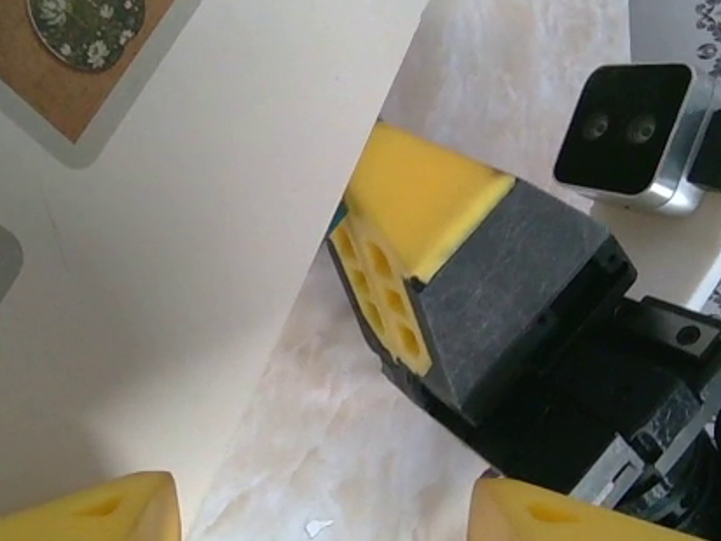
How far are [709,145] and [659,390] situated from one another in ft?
0.256

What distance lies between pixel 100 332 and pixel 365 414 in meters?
0.205

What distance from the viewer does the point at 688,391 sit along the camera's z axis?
6.51 inches

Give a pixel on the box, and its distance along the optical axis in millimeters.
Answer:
(171,184), 100 millimeters

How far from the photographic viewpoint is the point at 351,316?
0.277m

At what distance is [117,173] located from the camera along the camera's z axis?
9.2 cm

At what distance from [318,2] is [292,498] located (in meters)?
0.184

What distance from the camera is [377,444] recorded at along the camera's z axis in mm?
293

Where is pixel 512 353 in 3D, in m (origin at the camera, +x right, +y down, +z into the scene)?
(0.037, 0.021, 0.173)

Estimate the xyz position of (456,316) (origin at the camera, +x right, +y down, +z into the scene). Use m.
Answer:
(0.022, 0.011, 0.161)

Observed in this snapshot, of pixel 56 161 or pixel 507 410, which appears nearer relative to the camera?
pixel 56 161

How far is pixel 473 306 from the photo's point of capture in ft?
0.533

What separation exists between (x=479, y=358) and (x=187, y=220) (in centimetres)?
8.9

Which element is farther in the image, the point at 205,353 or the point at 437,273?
the point at 437,273

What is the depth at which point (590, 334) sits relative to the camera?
189 mm

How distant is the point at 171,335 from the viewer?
101mm

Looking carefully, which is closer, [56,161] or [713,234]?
[56,161]

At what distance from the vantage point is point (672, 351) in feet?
0.578
